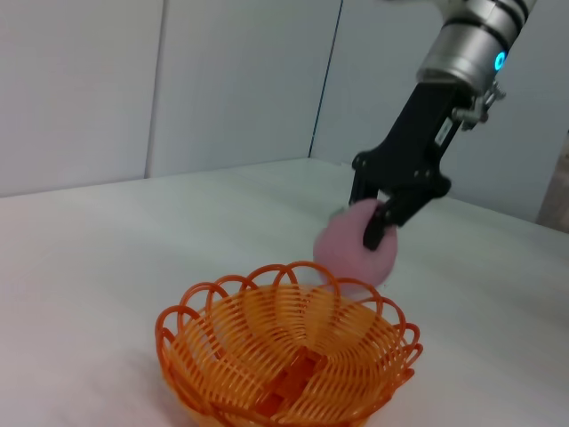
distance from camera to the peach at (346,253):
0.368 metres
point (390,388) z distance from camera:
0.268 metres
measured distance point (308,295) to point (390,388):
0.089 metres
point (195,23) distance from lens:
0.590 metres
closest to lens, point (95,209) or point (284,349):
Point (284,349)
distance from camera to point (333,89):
0.847 metres
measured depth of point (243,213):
0.560 metres
